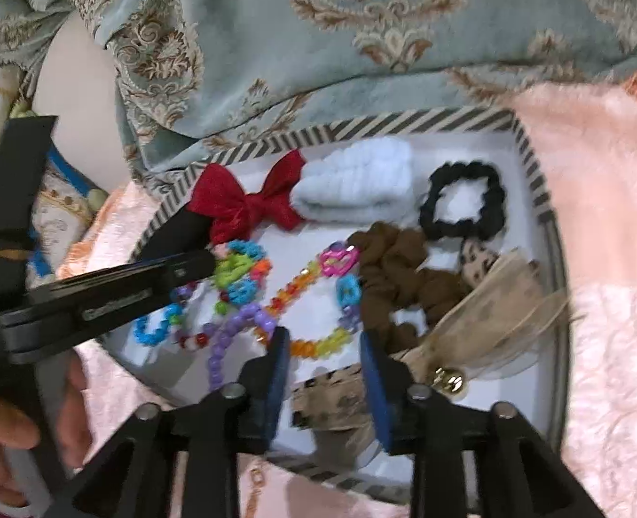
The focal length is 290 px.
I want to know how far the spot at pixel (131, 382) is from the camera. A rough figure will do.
~20 cm
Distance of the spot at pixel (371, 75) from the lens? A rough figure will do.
~25 cm
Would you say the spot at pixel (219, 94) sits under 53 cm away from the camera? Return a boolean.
true
